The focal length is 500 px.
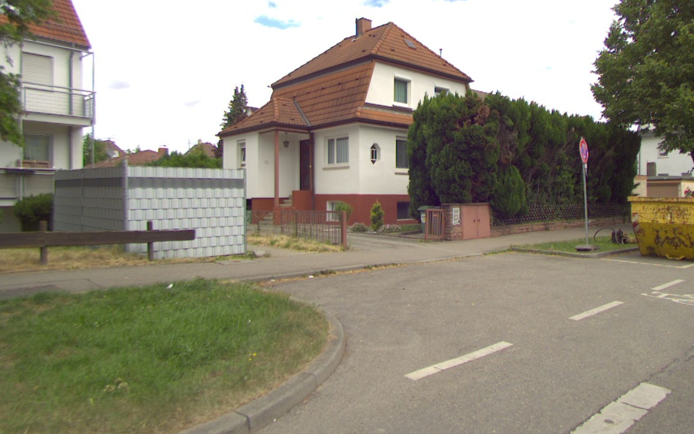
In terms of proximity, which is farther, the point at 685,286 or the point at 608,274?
the point at 608,274

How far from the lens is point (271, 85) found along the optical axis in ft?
87.9

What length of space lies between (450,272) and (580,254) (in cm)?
461

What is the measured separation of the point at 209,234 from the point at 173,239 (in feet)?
2.57

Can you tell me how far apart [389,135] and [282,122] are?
4.53 m

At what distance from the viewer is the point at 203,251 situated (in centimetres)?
1079

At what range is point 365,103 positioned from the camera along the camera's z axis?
20.5 meters

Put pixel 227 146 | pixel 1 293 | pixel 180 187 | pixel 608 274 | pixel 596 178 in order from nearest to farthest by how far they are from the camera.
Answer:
1. pixel 1 293
2. pixel 608 274
3. pixel 180 187
4. pixel 596 178
5. pixel 227 146

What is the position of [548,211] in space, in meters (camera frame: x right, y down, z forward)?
(7.80, -0.20, 18.84)

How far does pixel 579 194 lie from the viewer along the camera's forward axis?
20.8 meters

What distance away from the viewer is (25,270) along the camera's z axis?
8.29 metres

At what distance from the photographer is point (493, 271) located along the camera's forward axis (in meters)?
9.51

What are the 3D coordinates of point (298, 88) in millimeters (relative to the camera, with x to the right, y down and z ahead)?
(-2363, -6110, 24665)

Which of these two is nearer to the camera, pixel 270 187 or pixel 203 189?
pixel 203 189

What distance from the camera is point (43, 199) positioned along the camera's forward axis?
16.1 metres

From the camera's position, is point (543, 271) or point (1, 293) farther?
point (543, 271)

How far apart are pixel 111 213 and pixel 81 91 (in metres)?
11.3

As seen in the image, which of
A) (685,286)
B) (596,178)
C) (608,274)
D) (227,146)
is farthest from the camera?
(227,146)

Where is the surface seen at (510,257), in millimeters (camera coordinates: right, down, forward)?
(3842, 915, 11533)

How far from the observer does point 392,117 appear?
20836 millimetres

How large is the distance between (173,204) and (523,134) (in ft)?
37.2

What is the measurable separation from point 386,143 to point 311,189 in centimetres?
400

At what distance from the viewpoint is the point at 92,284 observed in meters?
7.34
